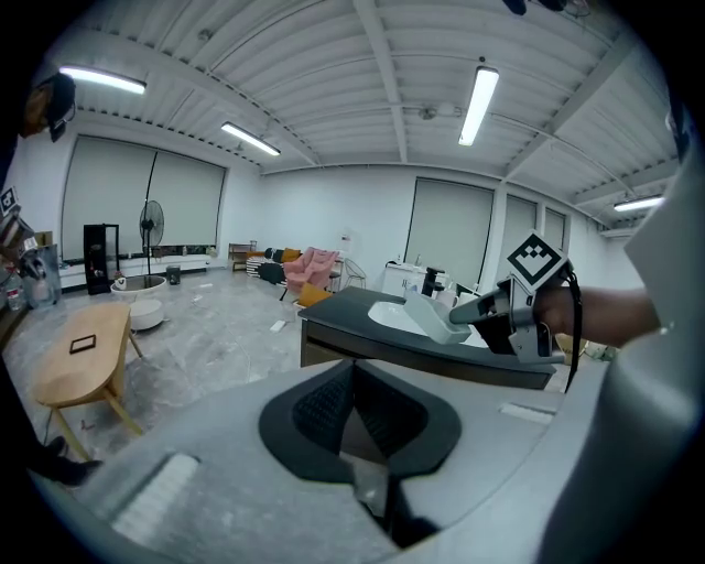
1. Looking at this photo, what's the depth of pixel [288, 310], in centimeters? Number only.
222.0
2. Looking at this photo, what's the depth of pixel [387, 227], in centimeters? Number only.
319.8
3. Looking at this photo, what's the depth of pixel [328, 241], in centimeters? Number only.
360.3
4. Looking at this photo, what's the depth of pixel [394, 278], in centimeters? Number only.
274.7
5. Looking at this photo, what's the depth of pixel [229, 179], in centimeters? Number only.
321.3
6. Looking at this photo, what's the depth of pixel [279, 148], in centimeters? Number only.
291.4
